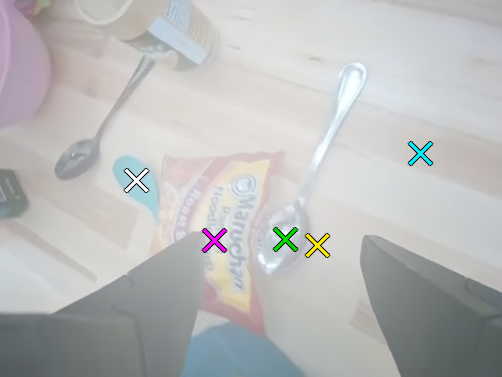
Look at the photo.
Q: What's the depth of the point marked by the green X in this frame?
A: Around 27.1 centimetres.
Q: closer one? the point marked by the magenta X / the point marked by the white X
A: Closer: the point marked by the magenta X
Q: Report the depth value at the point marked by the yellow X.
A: Approximately 27.8 centimetres.
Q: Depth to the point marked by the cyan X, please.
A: It's 25.0 centimetres away.
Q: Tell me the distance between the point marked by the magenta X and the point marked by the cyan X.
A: Straight line: 16.7 centimetres.
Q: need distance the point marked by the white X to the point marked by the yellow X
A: Looks like 18.7 centimetres.
